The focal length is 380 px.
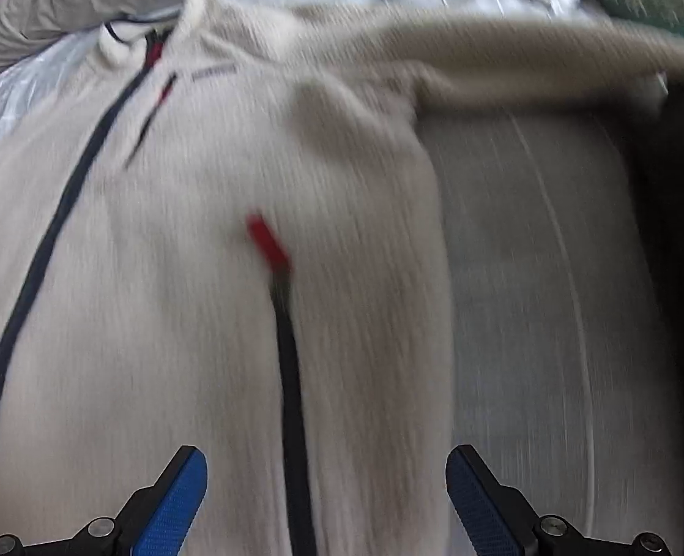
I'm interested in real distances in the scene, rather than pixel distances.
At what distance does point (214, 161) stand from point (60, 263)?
135 mm

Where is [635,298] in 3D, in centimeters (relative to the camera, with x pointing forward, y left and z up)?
(15.4, -15.4, -0.2)

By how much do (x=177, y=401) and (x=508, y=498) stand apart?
0.162 m

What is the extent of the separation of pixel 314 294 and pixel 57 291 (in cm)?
18.6

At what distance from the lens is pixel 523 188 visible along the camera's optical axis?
20.5 cm

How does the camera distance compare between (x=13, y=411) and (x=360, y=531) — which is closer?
(x=360, y=531)

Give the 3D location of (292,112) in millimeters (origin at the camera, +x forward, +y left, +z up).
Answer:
(253, 34, 120)

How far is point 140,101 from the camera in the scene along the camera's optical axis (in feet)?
0.988

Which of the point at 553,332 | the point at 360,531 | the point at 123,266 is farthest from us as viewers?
the point at 123,266

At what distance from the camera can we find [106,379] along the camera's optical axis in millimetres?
180

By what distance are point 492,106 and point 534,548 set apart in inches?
10.16

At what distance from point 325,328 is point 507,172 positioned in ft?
0.485

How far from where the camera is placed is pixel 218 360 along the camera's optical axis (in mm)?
180

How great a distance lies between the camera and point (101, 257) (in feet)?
0.718

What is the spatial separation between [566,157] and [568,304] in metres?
0.107

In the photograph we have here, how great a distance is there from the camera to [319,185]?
0.227m

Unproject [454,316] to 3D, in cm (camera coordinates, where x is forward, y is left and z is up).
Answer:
(18.0, -5.6, -1.8)

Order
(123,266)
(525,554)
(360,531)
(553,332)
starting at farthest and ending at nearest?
(123,266) > (553,332) > (360,531) > (525,554)

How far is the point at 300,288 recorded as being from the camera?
0.193 meters

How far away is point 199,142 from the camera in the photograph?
0.258 meters

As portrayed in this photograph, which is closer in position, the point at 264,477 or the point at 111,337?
the point at 264,477

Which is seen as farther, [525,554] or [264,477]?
[264,477]

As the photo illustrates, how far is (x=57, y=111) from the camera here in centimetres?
34.4
